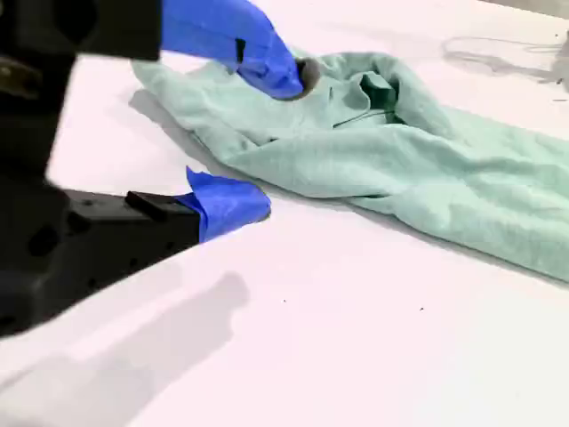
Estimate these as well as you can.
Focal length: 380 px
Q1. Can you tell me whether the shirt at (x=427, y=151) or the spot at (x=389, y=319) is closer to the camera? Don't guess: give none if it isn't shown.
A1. the spot at (x=389, y=319)

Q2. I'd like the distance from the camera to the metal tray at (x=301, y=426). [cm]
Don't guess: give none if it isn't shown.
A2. none

